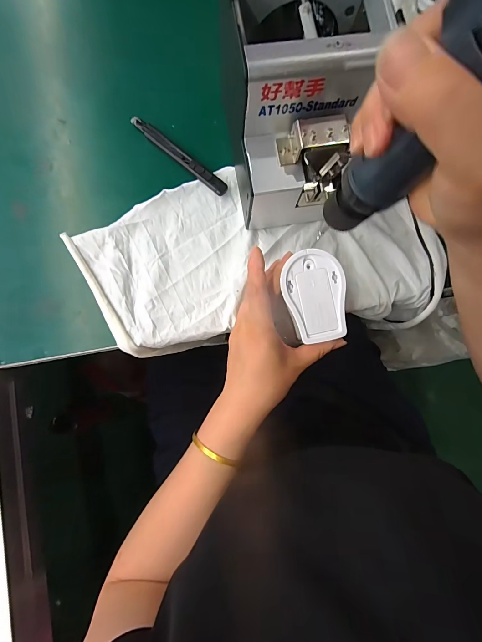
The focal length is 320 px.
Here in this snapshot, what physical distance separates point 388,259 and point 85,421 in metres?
0.861

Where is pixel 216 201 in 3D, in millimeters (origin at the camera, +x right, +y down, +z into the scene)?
(-28, -138, 367)

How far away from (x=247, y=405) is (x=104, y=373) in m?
0.739

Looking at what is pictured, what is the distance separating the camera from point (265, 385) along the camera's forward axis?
291mm

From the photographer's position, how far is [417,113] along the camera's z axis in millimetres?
120

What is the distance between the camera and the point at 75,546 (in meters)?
0.818

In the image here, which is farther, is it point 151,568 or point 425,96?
point 151,568

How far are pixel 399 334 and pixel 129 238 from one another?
72.3cm

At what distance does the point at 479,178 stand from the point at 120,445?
3.366ft

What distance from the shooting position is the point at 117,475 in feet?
3.038

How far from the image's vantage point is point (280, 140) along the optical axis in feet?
0.952

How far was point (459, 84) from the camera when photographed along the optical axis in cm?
10.8

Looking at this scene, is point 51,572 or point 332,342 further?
point 51,572

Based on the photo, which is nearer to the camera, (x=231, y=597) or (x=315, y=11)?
(x=231, y=597)

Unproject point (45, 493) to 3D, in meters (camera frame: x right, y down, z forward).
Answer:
(-0.482, 0.426, 0.784)

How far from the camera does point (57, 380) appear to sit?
80.7cm

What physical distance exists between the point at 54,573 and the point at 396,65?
109.8cm

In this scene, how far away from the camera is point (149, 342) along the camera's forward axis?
0.343 m

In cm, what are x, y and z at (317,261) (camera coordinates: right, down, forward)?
(7.4, -5.8, 30.8)

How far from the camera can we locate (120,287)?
0.343 meters

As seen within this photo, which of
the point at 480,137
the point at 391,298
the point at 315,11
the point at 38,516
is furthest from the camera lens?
the point at 38,516

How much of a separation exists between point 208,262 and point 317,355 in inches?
6.16

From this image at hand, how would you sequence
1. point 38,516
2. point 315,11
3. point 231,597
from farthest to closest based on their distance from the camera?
point 38,516 → point 315,11 → point 231,597
